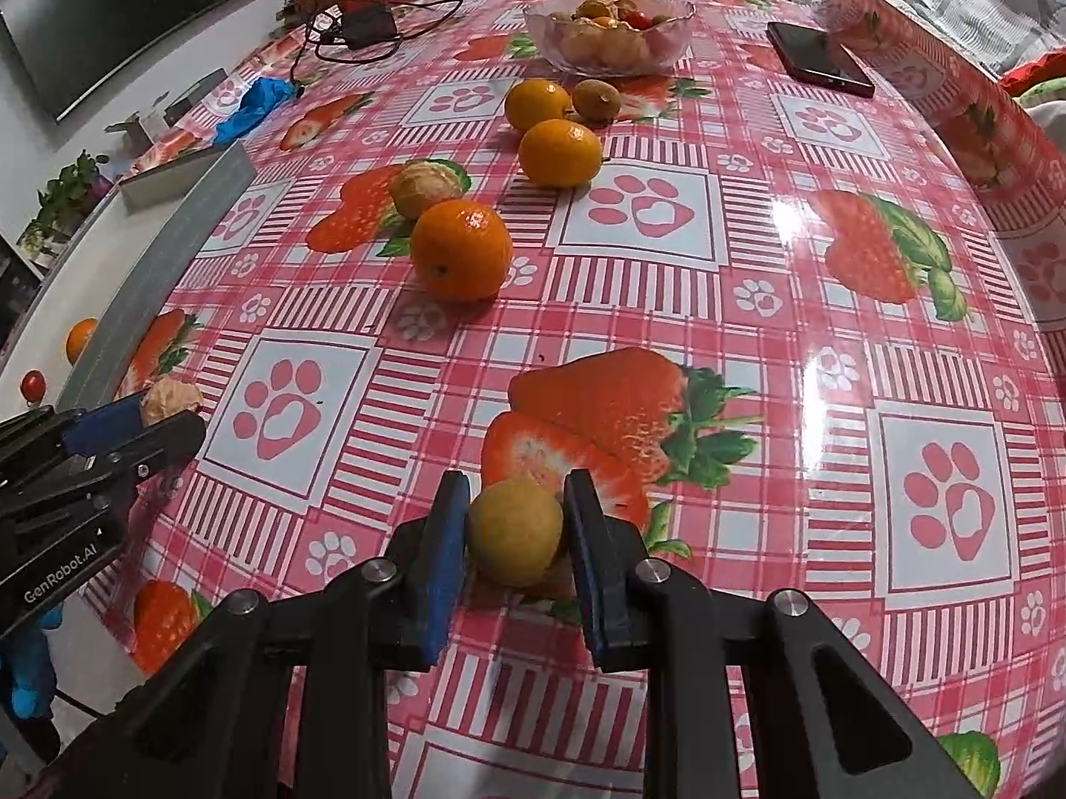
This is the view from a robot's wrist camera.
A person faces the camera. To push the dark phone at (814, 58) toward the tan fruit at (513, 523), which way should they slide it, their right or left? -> Right.
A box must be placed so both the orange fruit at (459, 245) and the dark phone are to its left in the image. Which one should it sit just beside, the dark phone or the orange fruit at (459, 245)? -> The dark phone.
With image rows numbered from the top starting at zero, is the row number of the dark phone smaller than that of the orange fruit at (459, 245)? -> Yes.
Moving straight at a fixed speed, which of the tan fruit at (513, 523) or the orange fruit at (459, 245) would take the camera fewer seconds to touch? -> The tan fruit.
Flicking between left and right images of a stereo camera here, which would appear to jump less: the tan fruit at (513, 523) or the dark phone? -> The dark phone.
